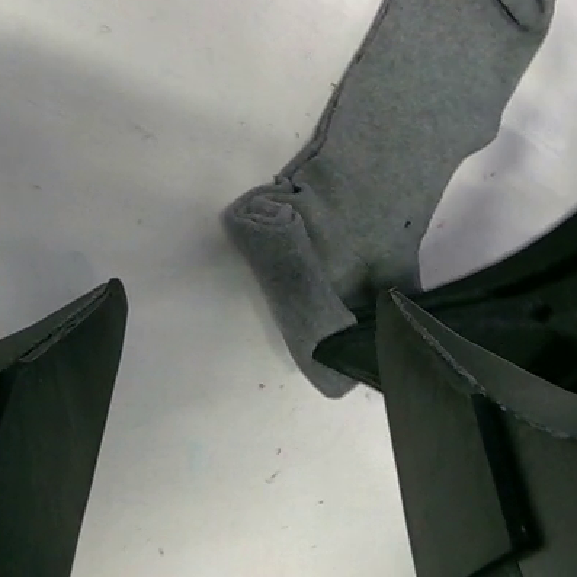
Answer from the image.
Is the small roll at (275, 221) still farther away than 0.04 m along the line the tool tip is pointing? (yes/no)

yes

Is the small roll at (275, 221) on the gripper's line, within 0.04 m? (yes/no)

yes

